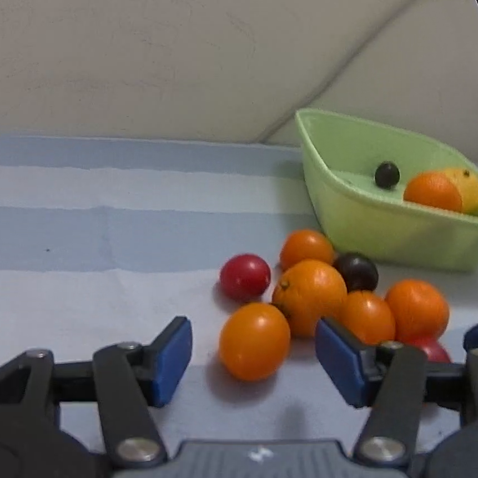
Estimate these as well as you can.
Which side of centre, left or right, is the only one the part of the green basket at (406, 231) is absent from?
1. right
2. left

2

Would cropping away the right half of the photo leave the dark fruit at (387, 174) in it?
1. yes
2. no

2

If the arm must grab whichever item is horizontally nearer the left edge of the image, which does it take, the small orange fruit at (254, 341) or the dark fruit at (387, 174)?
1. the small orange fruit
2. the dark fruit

1

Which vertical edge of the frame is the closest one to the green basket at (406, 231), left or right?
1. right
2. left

1

